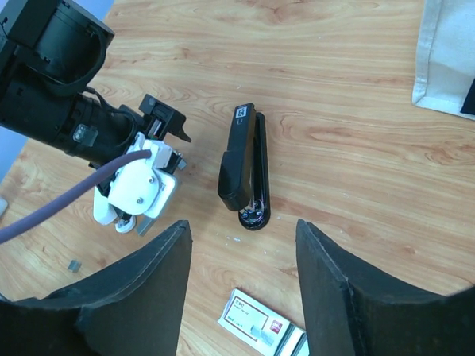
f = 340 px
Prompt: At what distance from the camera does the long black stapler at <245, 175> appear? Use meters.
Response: 0.343 meters

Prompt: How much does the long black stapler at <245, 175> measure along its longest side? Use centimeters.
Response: 14.6 centimeters

